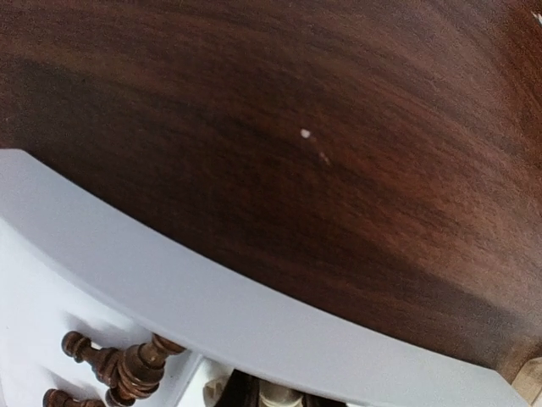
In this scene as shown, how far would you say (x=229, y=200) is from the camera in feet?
0.290

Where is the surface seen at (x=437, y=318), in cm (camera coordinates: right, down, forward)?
(6.7, 4.5, 10.2)

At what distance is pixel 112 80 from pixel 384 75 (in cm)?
9.1

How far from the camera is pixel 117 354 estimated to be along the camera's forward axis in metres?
0.088

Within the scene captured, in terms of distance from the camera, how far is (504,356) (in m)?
0.112

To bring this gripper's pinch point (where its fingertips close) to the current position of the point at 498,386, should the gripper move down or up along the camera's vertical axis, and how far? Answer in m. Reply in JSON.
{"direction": "down", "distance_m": 0.037}

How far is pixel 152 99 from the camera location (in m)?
0.081

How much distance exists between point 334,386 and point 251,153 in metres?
0.070

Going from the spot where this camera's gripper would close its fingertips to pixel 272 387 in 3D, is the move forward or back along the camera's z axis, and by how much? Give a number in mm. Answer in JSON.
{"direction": "back", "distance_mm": 23}

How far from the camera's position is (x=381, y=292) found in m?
0.097

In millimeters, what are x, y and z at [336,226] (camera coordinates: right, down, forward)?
(19, 5, 92)

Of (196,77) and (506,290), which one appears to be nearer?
(196,77)

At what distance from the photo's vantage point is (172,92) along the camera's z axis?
8.1 cm

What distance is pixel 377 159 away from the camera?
0.289ft

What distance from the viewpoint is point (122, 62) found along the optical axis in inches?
3.05

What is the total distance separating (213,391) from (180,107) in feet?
0.325

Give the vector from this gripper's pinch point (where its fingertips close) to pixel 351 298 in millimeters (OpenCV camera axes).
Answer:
(25, -22, 4)

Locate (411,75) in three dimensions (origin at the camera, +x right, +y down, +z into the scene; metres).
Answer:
(0.045, -0.046, 0.083)

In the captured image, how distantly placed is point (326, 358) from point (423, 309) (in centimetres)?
5.4

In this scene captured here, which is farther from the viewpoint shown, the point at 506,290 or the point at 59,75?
the point at 506,290

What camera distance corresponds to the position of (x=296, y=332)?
0.251 ft

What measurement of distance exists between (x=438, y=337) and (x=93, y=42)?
18.1 cm

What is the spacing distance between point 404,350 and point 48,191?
138 millimetres

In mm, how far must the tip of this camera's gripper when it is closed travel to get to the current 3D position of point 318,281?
32
